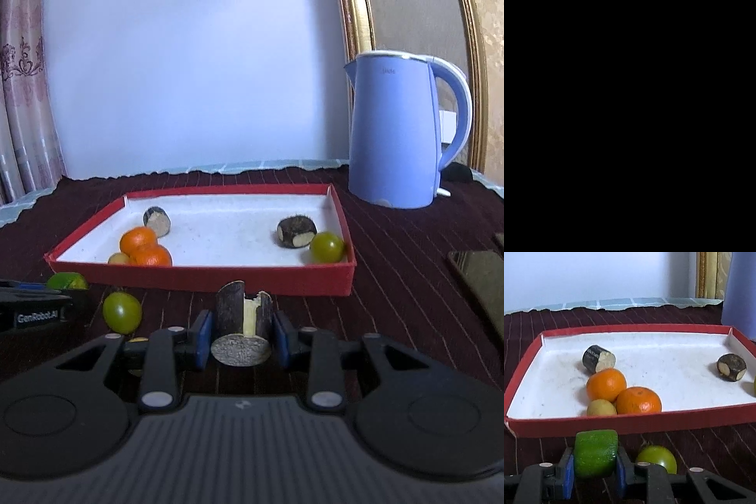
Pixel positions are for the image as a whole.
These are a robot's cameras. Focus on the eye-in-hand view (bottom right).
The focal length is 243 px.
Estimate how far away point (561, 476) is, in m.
0.11
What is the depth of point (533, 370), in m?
0.31
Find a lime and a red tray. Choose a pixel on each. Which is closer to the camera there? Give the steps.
Lime: at (596, 453), depth ≈ 13.4 cm
Red tray: at (661, 424), depth ≈ 21.4 cm
Depths: 13.4 < 21.4
Closer to the camera: lime
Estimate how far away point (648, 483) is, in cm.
8.7
